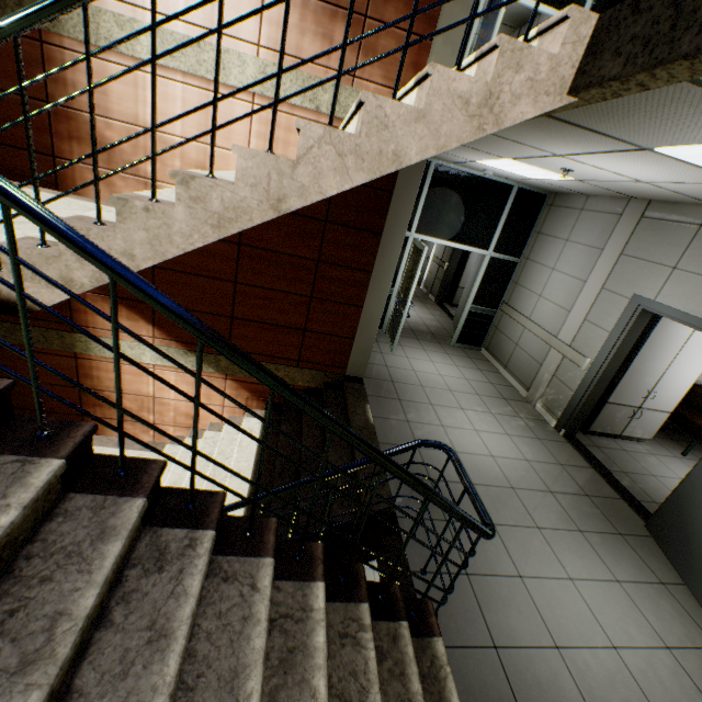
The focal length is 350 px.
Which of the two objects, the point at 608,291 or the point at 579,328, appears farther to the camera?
the point at 579,328

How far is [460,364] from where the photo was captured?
680 cm

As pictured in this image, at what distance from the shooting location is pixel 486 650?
240cm

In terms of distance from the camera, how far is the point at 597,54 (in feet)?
5.02

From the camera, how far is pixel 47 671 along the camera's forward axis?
961 millimetres

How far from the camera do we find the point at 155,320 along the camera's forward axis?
473 cm

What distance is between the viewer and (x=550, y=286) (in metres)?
6.02

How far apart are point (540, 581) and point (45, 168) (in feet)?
21.0

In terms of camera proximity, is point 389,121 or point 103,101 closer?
point 389,121

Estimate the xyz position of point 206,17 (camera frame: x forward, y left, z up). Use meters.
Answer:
(3.43, 1.41, 3.26)

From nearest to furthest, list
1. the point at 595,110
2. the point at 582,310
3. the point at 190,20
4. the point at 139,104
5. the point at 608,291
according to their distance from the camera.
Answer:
the point at 595,110
the point at 190,20
the point at 139,104
the point at 608,291
the point at 582,310

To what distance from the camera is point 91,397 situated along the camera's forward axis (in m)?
5.16

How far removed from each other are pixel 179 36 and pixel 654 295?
5.95 m

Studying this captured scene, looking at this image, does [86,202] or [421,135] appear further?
[86,202]

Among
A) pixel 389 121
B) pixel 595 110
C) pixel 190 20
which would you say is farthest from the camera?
pixel 190 20

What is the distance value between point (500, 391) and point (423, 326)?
272cm

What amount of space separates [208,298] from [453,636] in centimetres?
435

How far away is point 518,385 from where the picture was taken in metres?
6.36

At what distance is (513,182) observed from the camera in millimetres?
6242

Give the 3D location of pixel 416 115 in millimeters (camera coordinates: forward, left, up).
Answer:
(1664, -309, 1115)

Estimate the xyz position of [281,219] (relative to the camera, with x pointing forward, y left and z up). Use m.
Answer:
(4.32, 0.86, 1.61)

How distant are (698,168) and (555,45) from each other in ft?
6.27

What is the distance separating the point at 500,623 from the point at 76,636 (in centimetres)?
272
